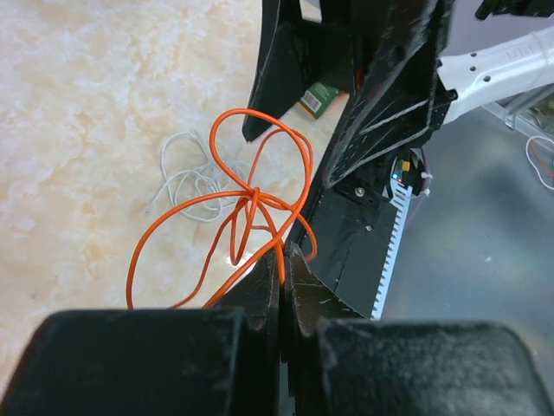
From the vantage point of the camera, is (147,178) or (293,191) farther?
(293,191)

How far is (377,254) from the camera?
446mm

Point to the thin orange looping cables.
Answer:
[252,199]

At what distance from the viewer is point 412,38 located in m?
0.161

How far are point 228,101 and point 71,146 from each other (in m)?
0.203

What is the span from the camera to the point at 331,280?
413mm

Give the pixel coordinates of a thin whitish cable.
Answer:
[186,178]

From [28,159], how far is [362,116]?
1.163 ft

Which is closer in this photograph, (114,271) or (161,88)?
(114,271)

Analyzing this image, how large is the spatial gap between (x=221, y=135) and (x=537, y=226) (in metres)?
0.553

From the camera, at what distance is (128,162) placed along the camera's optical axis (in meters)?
0.388

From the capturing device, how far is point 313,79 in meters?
0.265

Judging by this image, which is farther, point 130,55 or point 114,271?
point 130,55

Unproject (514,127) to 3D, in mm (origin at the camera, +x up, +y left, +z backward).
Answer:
(161, -466, -668)

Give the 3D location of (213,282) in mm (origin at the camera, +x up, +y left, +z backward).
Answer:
(-81, 74, -370)

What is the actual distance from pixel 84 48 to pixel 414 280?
1.716 feet

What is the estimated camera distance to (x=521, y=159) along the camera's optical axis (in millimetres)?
634

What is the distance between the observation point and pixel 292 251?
0.133 metres

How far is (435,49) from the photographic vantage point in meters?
0.176
